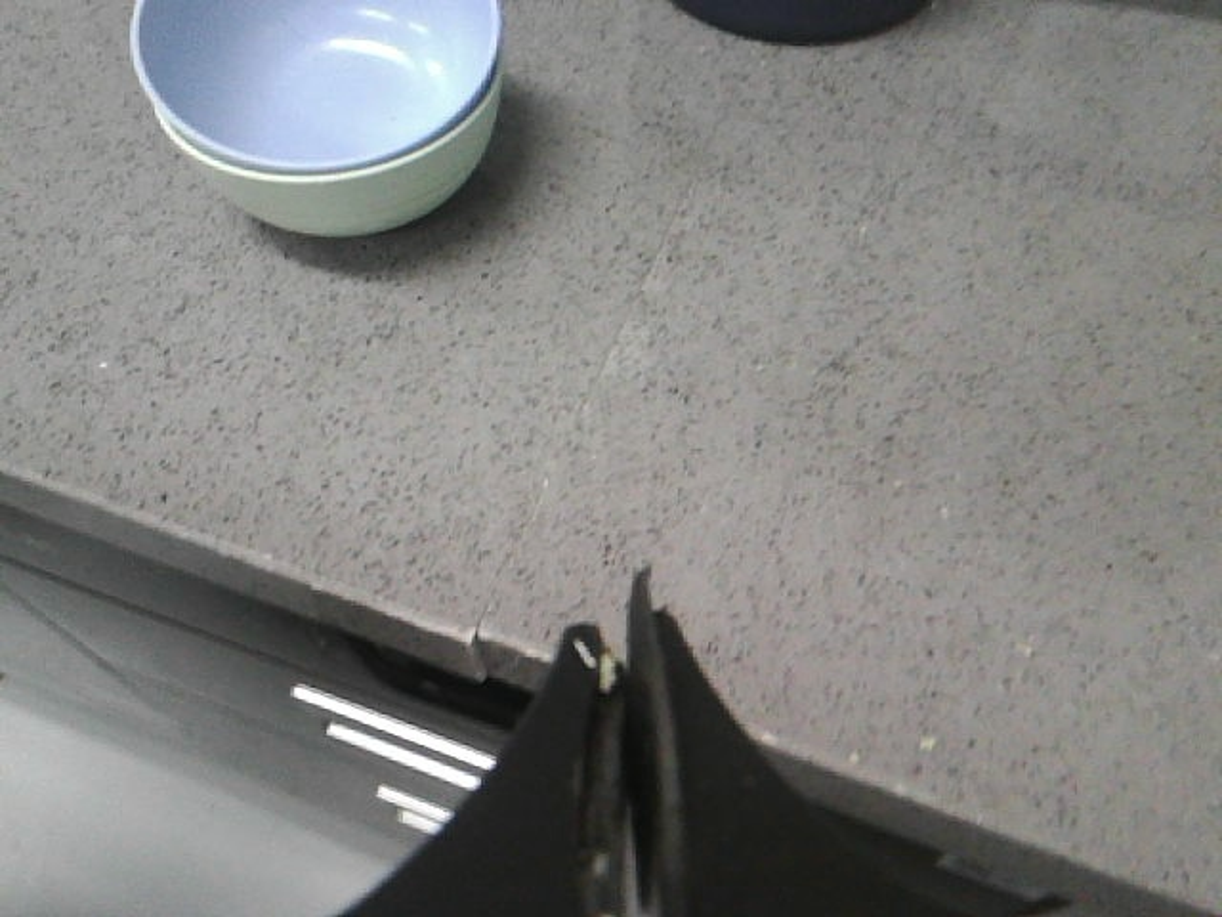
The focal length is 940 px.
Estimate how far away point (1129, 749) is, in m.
0.279
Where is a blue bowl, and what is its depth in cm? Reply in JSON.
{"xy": [316, 79], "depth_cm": 41.8}
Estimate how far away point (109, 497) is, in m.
0.327
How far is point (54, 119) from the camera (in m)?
0.433
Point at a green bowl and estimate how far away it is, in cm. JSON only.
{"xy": [373, 182], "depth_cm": 33.9}
